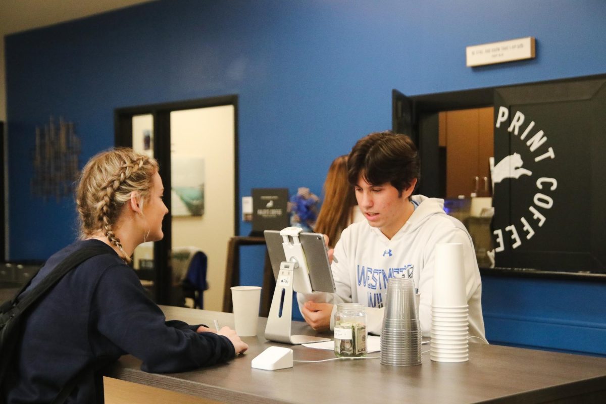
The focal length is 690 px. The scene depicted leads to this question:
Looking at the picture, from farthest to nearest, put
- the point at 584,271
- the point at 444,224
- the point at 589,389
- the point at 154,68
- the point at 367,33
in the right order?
the point at 154,68 → the point at 367,33 → the point at 584,271 → the point at 444,224 → the point at 589,389

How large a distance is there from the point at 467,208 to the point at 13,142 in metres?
4.65

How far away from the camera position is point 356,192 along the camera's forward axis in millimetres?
2361

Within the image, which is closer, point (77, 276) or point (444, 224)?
point (77, 276)

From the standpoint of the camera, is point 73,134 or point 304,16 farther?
point 73,134

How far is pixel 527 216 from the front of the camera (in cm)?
359

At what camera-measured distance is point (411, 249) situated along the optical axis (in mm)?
2311

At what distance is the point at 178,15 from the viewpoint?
17.6 ft

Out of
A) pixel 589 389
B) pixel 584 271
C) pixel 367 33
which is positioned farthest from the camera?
pixel 367 33

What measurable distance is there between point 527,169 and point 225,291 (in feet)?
6.49

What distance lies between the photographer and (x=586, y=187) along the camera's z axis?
11.2 feet

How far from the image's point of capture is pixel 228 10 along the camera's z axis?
5.05 metres

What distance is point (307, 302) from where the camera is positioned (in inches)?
86.7

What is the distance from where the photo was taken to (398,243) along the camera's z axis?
236 centimetres

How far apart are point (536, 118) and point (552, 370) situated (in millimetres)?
2186

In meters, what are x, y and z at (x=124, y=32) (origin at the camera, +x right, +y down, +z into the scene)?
(-1.49, -1.42, 5.72)

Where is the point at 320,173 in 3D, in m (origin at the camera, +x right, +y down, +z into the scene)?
(0.12, -0.19, 4.55)

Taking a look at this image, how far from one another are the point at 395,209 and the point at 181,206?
4962 mm

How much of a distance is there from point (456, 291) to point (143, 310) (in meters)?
0.78

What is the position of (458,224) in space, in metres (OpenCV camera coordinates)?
(0.51, 0.08, 2.25)

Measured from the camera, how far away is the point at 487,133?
4008 millimetres

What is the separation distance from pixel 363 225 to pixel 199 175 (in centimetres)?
490

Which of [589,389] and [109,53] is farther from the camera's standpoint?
[109,53]
